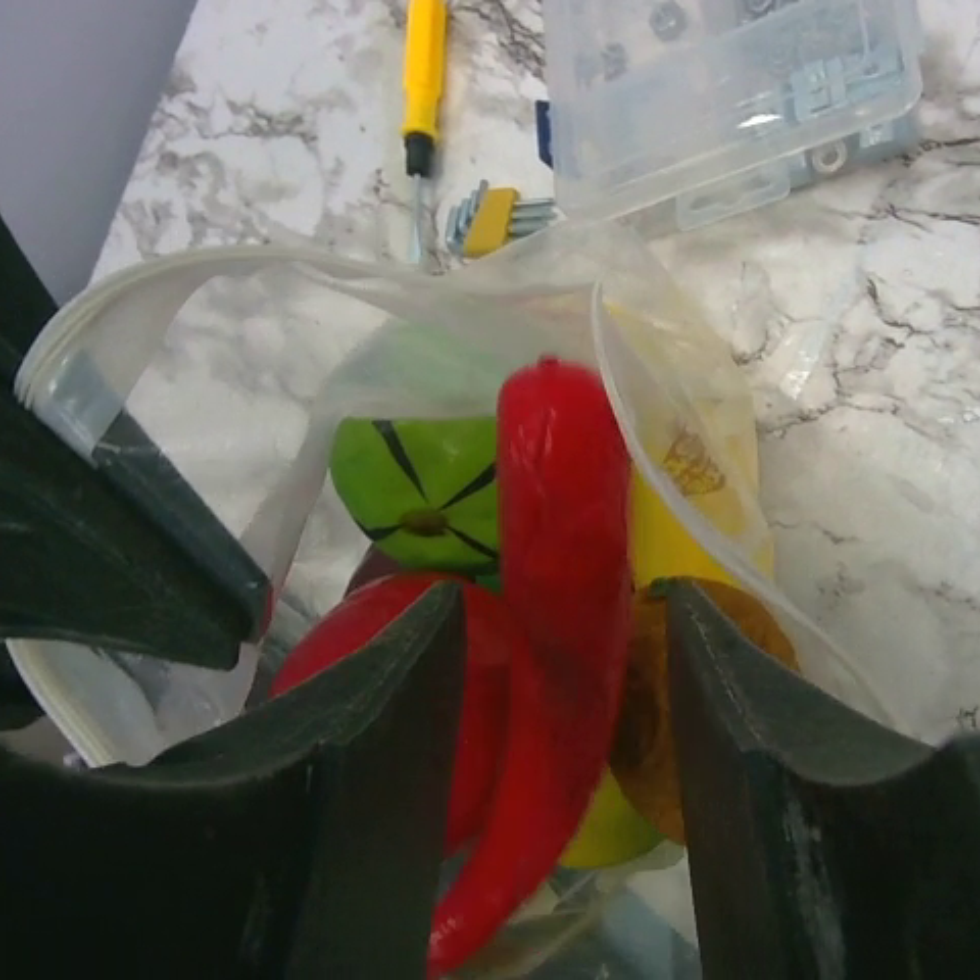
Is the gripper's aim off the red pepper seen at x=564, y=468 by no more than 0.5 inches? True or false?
false
